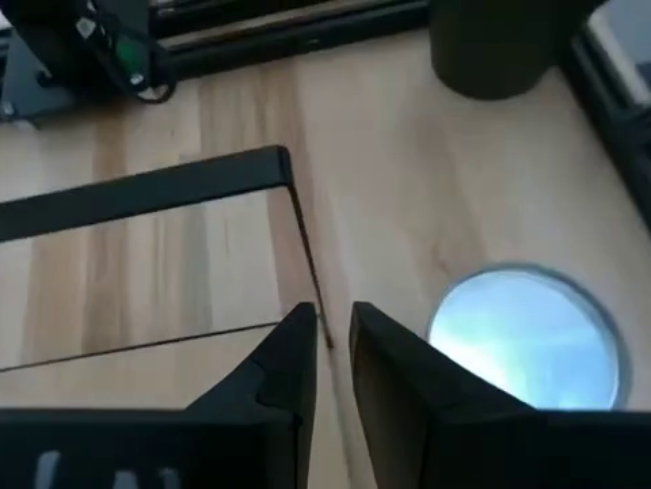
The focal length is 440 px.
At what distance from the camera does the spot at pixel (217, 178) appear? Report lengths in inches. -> 3.8 in
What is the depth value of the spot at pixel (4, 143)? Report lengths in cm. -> 34.8 cm
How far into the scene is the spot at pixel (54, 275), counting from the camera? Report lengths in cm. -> 29.4 cm
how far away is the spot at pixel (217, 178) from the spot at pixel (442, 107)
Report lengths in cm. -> 27.1 cm
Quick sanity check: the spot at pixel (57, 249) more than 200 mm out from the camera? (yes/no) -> yes
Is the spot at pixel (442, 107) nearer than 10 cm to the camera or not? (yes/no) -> no
